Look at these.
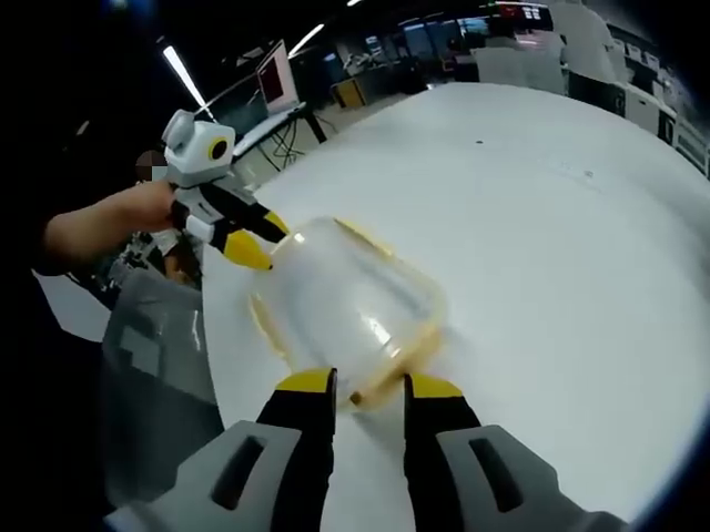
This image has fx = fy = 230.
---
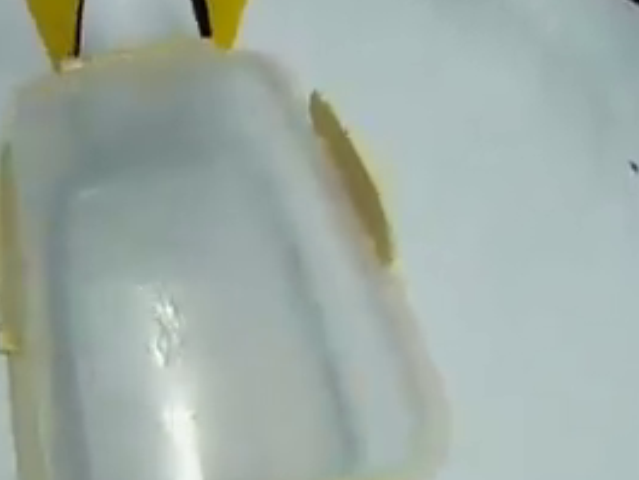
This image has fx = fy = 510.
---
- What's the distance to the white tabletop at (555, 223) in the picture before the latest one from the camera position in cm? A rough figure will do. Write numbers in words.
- twenty centimetres
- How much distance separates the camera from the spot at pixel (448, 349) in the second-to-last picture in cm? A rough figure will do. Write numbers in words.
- eighteen centimetres
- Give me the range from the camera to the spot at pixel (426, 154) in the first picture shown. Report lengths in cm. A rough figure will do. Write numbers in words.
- thirty-eight centimetres
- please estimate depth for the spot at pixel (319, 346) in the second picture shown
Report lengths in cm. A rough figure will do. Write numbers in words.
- twenty-one centimetres
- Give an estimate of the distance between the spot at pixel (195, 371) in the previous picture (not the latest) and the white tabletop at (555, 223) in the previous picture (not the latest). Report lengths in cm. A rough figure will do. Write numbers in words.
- fifty-six centimetres
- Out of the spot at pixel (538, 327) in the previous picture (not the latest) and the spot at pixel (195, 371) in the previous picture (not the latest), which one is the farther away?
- the spot at pixel (195, 371) in the previous picture (not the latest)
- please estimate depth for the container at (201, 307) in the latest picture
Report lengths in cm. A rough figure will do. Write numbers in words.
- twenty centimetres
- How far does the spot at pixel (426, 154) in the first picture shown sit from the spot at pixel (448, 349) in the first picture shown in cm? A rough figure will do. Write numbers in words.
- thirty-five centimetres
